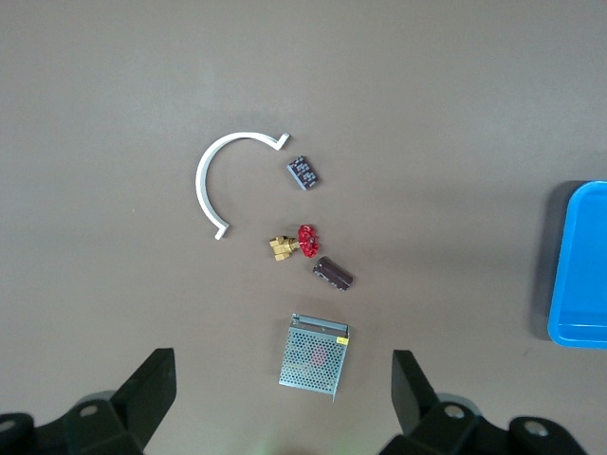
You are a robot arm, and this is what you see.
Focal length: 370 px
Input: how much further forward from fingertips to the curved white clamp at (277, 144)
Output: 0.400 m forward.
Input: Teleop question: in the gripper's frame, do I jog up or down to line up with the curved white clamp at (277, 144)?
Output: Move the gripper up.
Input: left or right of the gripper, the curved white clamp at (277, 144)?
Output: It's left for the curved white clamp at (277, 144).
